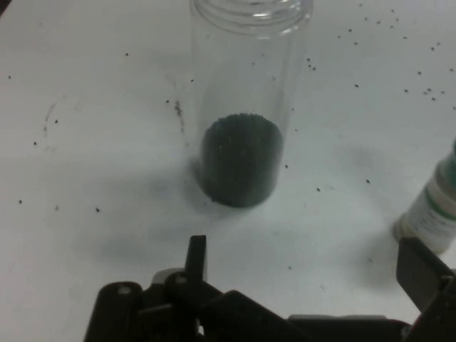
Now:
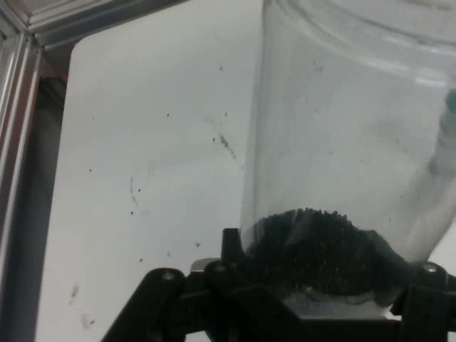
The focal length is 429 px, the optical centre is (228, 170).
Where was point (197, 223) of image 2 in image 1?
[108, 185]
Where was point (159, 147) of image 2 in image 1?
[102, 85]
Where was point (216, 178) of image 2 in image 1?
[152, 144]
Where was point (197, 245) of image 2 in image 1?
[97, 209]
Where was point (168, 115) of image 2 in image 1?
[127, 55]
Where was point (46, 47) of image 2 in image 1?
out of view
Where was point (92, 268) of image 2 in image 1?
out of view
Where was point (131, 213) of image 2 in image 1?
[34, 144]
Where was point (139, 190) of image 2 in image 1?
[56, 121]
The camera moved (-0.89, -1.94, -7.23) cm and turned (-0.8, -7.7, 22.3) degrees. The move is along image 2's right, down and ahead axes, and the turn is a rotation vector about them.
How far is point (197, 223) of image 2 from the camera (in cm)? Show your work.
Match in image 1: (108, 185)
Lens distortion: small
Corrected for the turn = (108, 185) rotated by (0.8, 7.7, -22.3) degrees = (180, 211)
Parallax in x = 180 − 197 = -17 px
Pixels from centre = 180 − 228 = -48 px
Depth = (focal length × move right − pixels from centre × move ahead) ÷ parallax = (429 × (-0.89) − (-48) × (-7.23)) ÷ (-17) = (-381.81 − 347.04) ÷ (-17) = -728.85 ÷ (-17) = 42.9 cm
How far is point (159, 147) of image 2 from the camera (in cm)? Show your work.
Match in image 1: (102, 85)
Lens distortion: small
Corrected for the turn = (102, 85) rotated by (0.8, 7.7, -22.3) degrees = (138, 124)
Parallax in y = 124 − 147 = -23 px
Pixels from centre = 124 − 170 = -46 px
Depth = (focal length × move down − pixels from centre × move ahead) ÷ parallax = (429 × (-1.94) − (-46) × (-7.23)) ÷ (-23) = (-832.26 − 332.58) ÷ (-23) = -1164.84 ÷ (-23) = 50.6 cm
